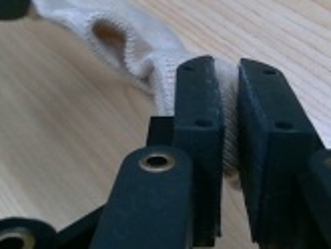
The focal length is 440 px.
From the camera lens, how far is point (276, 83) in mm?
90

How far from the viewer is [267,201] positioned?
0.078 metres

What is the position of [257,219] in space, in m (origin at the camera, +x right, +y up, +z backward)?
(0.017, -0.017, -0.081)

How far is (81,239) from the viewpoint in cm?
6.6

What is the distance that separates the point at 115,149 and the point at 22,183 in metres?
0.046

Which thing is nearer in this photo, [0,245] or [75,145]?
[0,245]

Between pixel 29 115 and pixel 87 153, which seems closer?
pixel 87 153

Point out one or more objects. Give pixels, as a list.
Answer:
- sock [97, 10]

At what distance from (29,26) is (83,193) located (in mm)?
140

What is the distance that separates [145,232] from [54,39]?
0.238 m

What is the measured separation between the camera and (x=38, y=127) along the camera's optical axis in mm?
233

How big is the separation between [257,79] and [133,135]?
12.8 cm

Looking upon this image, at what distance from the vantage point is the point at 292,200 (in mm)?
78

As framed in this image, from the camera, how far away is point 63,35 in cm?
27.6

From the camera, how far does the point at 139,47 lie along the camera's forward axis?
0.365ft

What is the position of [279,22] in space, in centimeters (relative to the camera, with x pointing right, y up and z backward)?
(6.4, 5.7, -23.8)

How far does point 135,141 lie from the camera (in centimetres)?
21.2

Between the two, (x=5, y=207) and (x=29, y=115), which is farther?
(x=29, y=115)
